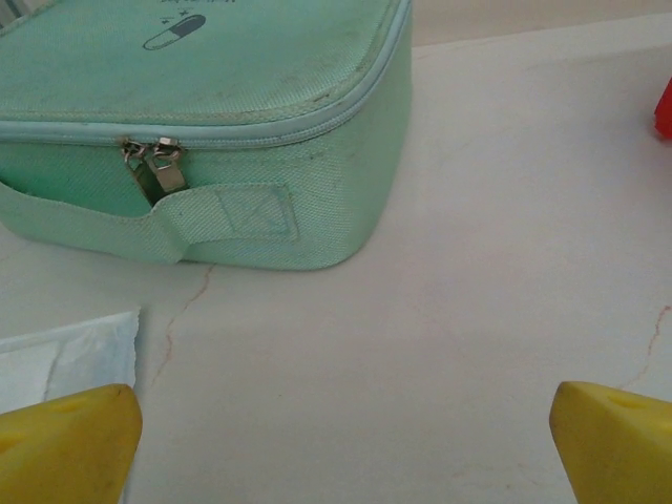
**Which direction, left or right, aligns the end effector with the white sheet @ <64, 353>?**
left

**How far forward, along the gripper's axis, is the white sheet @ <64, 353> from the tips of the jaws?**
3.3 in

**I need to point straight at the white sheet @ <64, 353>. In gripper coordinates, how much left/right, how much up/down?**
left 5.2 in, then down 2.2 in

